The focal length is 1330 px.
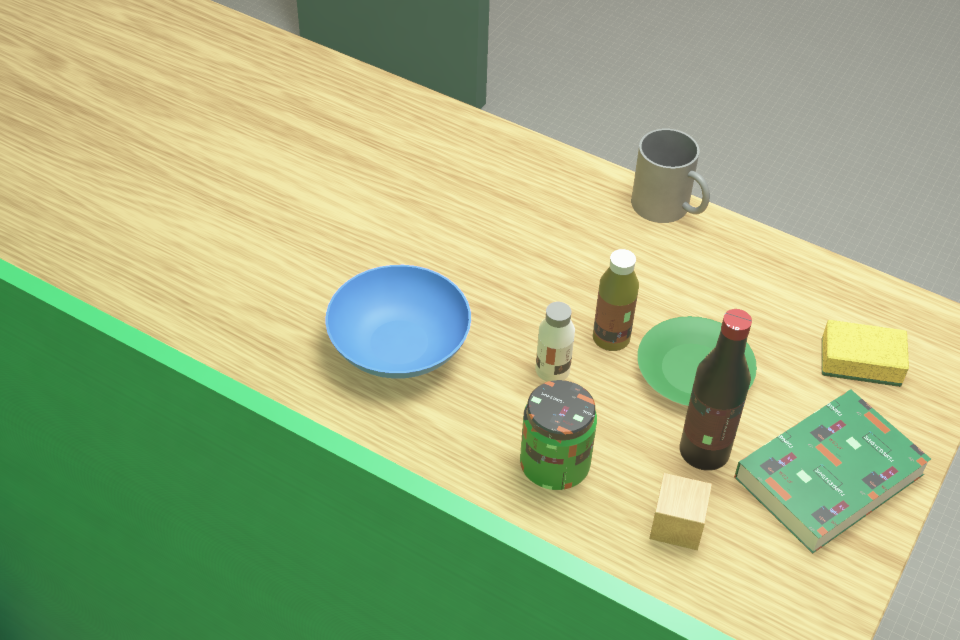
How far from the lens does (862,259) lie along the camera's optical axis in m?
3.091

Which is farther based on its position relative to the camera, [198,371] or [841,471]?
[841,471]

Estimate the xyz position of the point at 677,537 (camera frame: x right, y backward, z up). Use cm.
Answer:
(21.8, -147.2, -24.0)

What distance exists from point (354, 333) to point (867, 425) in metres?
0.628

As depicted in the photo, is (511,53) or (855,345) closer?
(855,345)

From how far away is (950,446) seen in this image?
1585mm

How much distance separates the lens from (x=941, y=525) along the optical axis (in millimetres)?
2608

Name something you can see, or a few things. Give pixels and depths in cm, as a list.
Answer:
- sponge (864,353): 163.0 cm
- book (831,469): 152.0 cm

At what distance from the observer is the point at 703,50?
3606mm

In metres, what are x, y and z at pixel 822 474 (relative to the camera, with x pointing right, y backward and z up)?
(0.389, -1.515, -0.175)

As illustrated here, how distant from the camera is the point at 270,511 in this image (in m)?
1.335

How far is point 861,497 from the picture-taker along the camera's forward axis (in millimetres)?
1495

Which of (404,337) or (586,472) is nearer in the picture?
(586,472)

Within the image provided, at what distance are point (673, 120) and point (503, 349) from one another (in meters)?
1.881

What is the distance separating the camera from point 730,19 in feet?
12.151

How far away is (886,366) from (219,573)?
2.721ft

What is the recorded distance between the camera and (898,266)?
10.100 ft

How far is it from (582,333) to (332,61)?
0.652m
